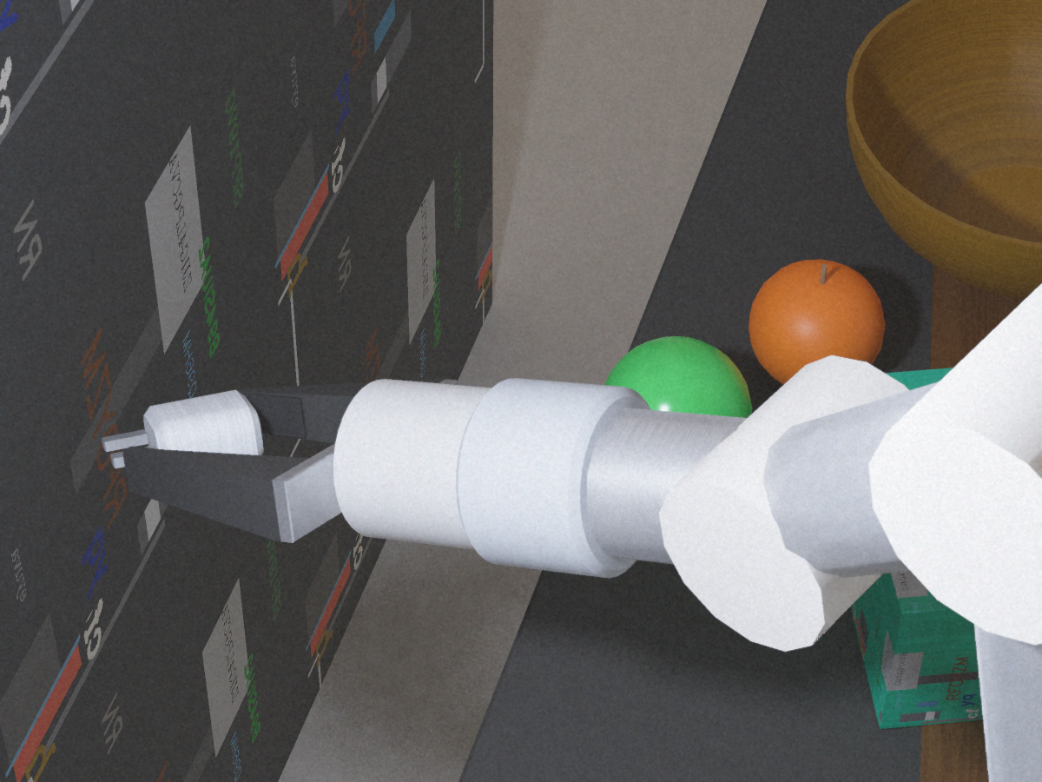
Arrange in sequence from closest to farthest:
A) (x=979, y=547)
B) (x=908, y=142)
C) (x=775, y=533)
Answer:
(x=979, y=547), (x=775, y=533), (x=908, y=142)

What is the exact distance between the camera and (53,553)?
1317 millimetres

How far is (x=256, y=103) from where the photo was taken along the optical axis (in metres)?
1.458

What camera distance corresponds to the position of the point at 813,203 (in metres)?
1.324

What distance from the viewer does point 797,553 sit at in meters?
0.854

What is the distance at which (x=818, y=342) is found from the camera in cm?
120.1

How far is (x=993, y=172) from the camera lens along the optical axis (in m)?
1.333

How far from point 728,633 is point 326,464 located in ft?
0.836

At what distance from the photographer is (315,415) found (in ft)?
3.422

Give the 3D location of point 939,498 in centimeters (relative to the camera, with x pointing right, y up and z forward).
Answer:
(10.4, -2.7, 67.6)

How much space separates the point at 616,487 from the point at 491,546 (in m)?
0.056

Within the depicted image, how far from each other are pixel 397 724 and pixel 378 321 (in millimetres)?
283

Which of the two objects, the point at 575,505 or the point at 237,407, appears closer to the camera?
the point at 575,505

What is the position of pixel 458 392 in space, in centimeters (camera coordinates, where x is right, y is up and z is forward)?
(-2.2, 0.0, 96.0)

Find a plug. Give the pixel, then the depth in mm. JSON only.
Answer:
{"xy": [195, 427], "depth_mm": 1020}

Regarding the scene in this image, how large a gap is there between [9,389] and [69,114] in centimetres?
12.5

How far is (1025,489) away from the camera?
651 mm

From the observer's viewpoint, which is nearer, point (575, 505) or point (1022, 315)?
point (1022, 315)
